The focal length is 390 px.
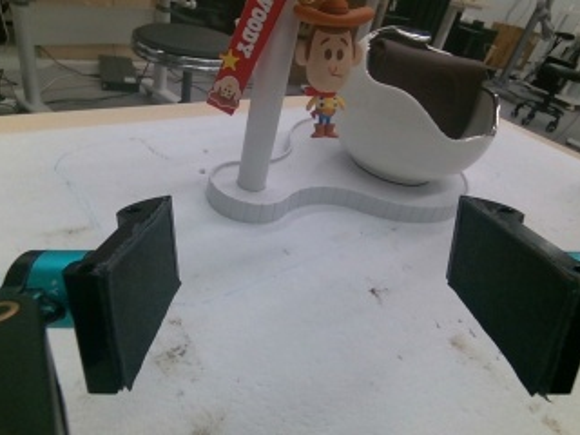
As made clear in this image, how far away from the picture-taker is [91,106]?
1762 mm

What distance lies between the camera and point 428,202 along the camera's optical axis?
0.320 metres

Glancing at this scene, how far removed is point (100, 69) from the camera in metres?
2.003

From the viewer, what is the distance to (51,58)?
193.4 centimetres

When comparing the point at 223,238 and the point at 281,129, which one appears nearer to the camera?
the point at 223,238

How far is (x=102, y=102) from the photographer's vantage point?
1825 mm

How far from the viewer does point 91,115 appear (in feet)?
1.112

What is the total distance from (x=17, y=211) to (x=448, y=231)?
11.86 inches

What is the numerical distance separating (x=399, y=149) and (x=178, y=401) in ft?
0.714

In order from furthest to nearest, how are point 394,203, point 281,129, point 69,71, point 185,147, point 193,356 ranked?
point 69,71
point 281,129
point 185,147
point 394,203
point 193,356

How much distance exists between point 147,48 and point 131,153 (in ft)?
3.070

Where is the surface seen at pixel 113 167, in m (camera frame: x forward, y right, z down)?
(0.280, -0.128, -0.036)

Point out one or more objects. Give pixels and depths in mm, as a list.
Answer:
- red strap [243,55]: 207 mm
- thin upright post [269,100]: 240 mm

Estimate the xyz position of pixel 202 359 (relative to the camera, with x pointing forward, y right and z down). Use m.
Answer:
(0.173, -0.039, 0.063)

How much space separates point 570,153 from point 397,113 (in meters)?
0.480

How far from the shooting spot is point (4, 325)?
59 millimetres

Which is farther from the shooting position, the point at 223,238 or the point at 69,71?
the point at 69,71

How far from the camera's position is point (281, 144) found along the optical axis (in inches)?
13.73
